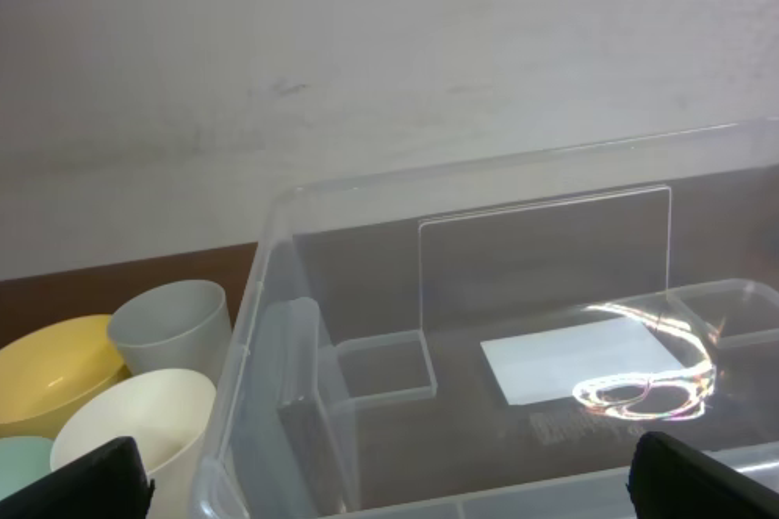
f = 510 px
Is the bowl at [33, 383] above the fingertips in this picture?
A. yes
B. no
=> A.
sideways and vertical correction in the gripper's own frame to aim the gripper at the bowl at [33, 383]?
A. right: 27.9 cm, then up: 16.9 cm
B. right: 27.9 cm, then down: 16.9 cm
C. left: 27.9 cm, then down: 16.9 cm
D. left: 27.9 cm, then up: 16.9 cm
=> C.
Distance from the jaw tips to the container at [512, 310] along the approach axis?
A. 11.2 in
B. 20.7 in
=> A.
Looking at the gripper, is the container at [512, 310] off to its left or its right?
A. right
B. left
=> A.
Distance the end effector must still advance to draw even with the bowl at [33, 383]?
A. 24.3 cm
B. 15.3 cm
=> A.
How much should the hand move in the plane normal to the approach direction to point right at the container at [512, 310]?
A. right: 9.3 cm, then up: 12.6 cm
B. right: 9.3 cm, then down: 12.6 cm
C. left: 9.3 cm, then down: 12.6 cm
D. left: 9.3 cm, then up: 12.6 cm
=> B.
